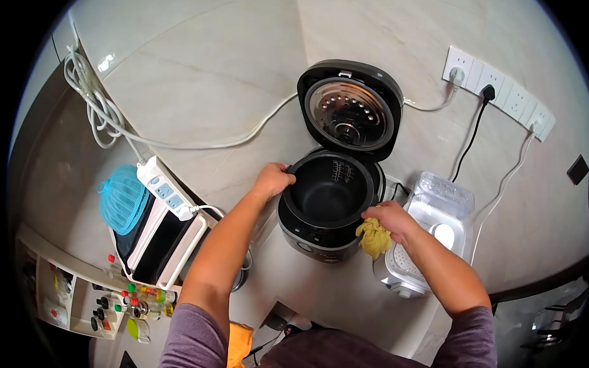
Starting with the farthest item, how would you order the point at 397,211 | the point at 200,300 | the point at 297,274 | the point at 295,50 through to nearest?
the point at 297,274, the point at 295,50, the point at 397,211, the point at 200,300

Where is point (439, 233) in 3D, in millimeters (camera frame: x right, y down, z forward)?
(351, 116, 366)

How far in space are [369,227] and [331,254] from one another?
15.7 centimetres

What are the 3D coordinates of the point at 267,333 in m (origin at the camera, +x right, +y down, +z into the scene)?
(-0.208, 1.037, 1.064)

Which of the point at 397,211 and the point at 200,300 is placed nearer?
the point at 200,300

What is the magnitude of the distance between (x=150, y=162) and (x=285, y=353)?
0.459 metres

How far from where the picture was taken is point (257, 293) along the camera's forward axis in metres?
0.608

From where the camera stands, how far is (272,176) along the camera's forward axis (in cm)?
44.4

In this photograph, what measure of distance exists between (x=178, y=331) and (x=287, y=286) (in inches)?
18.72

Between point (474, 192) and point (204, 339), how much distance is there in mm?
768

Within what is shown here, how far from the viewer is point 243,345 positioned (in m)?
0.487

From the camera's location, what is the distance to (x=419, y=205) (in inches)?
23.09

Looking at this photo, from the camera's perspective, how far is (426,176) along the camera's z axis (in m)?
0.484

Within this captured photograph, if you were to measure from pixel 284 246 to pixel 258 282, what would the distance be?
6.56 inches

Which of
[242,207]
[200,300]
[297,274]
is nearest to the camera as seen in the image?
[200,300]

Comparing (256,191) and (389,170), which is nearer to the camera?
(256,191)

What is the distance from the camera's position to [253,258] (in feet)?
2.233

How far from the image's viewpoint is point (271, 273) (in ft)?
2.095

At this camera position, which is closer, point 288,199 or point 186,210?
point 186,210

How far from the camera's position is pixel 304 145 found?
68.0cm

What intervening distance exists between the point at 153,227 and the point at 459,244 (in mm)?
875

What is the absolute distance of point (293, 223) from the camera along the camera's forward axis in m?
0.527

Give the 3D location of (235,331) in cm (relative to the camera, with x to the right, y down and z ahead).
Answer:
(-21.7, 51.1, 51.8)
